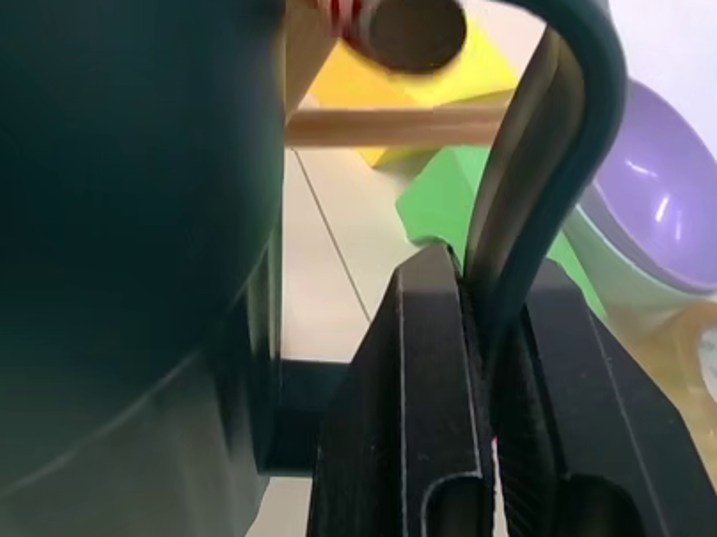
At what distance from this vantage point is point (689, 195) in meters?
0.412

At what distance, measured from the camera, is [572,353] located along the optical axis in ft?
0.220

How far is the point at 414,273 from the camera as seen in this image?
0.258 ft

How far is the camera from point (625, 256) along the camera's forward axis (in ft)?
1.094

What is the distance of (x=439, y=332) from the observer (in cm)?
7.0

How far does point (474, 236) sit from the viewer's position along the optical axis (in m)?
0.080

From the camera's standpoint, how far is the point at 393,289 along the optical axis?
0.078m

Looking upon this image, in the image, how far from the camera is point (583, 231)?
335 mm

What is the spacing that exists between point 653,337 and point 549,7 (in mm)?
328

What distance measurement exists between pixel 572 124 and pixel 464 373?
2.5 cm

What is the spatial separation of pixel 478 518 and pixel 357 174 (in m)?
0.316

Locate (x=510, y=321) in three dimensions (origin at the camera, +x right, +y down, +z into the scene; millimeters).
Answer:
(16, 6, 73)

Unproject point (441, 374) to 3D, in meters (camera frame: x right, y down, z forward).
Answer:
(0.008, 0.010, 0.065)

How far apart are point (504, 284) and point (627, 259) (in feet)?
0.944

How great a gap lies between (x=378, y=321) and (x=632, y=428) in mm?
27

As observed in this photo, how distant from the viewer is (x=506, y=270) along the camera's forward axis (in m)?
0.070

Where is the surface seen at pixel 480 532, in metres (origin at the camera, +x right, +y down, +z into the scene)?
(0.011, 0.023, 0.062)

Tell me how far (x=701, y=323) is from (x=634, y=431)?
34.1cm
